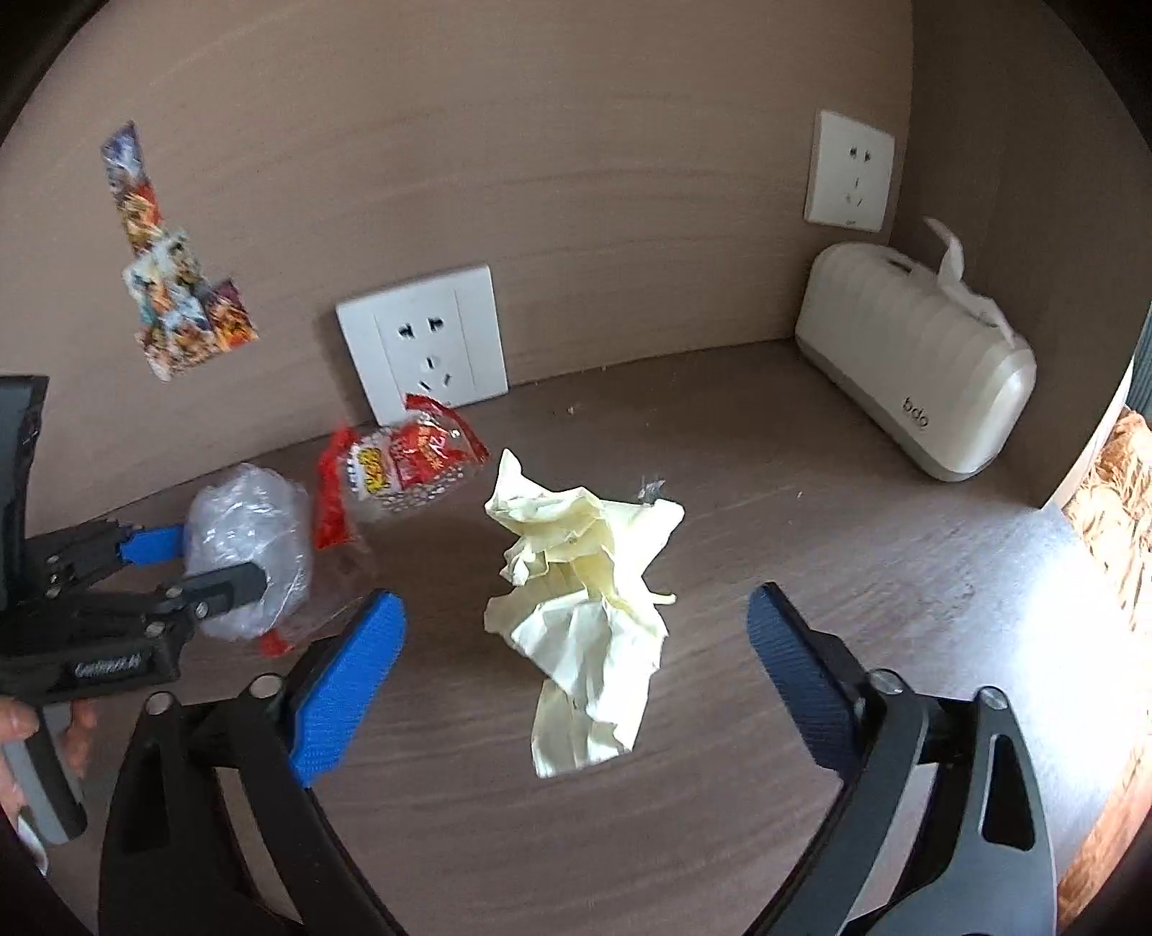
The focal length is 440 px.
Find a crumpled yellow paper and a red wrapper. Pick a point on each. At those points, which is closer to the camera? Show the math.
Crumpled yellow paper: at (584, 577), depth ~ 12.2 cm
Red wrapper: at (411, 461), depth ~ 20.1 cm
Compare the depths: 12.2 < 20.1
Closer to the camera: crumpled yellow paper
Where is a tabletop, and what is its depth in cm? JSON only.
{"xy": [865, 577], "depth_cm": 16.9}
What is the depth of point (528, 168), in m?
0.18
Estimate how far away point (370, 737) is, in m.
0.13
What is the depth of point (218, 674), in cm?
14.3
